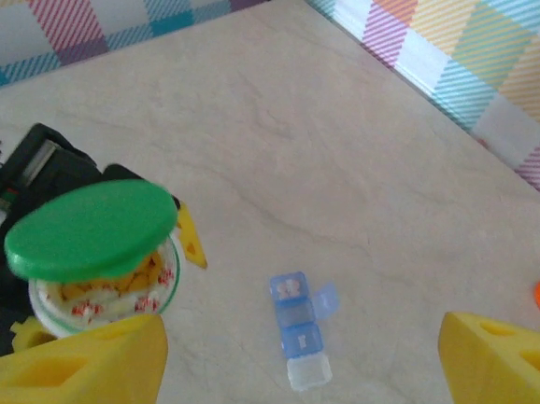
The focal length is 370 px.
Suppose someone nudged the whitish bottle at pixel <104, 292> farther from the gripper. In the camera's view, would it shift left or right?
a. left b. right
a
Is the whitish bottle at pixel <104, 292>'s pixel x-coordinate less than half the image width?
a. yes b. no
a
